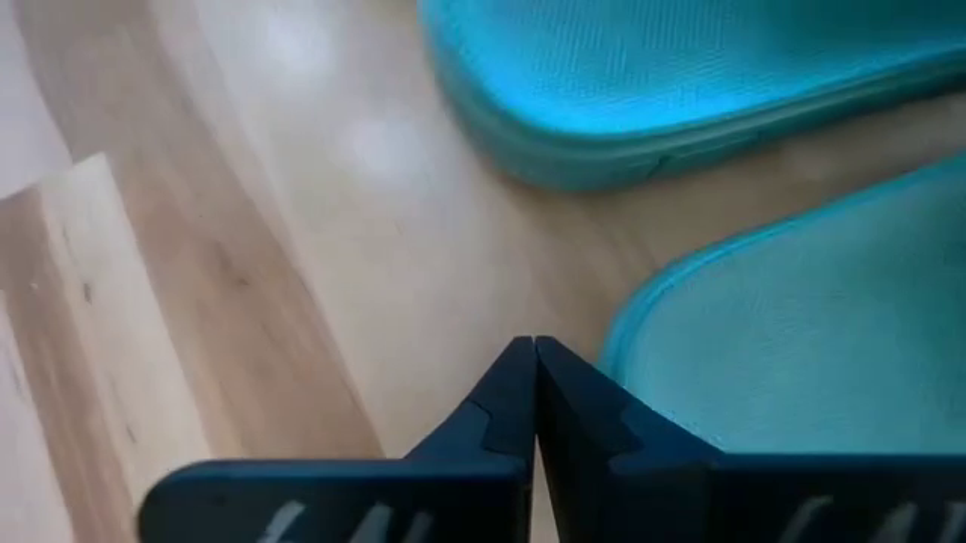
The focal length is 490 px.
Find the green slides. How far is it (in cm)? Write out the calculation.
Pixel: (725, 91)
Endpoints: (446, 95), (929, 95)
Apparent size = 929 − 446 = 483 px
Physical size ≈ 13.0 cm
Distance from the camera = focal length × physical size / apparent size = 490 × 13.0 / 483 = 13.2 cm
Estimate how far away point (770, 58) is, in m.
0.131
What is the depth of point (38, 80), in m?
0.154
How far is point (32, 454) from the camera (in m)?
0.135
